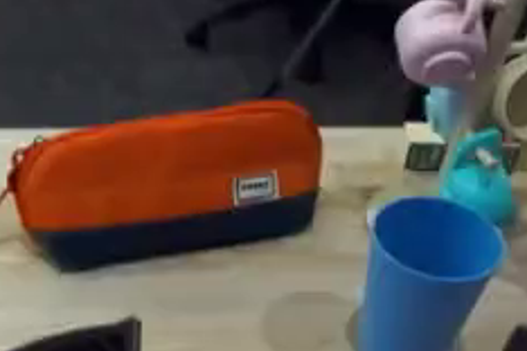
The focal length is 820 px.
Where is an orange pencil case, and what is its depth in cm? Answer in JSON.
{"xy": [163, 185], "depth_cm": 58.7}
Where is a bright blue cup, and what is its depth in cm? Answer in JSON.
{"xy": [420, 286], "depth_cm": 46.3}
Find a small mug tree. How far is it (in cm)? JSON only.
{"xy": [478, 79], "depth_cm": 55.4}
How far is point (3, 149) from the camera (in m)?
0.71
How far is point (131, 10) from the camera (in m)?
2.98
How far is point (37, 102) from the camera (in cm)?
252.5
